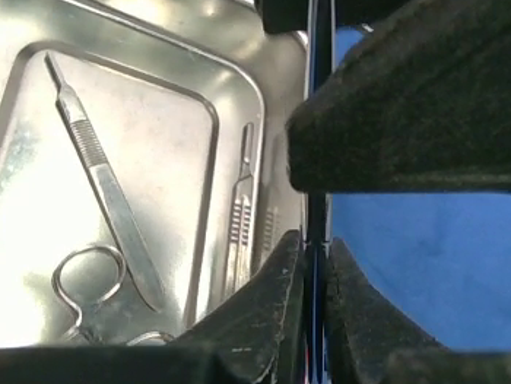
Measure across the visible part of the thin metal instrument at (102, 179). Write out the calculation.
Actual span ≈ 12.1 cm
Edges: (48, 55), (160, 310)
Apparent span = √((160 - 48)² + (310 - 55)²) = 279 px
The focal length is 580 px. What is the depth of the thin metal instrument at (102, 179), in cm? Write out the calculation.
Distance = focal length × actual span / apparent span = 580 × 12.1 / 279 = 25.2 cm
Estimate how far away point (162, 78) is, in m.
0.277
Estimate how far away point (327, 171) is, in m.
0.073
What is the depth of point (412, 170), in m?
0.072
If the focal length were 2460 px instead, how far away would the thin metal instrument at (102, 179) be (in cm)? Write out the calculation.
Distance = focal length × actual span / apparent span = 2460 × 12.1 / 279 = 106.7 cm
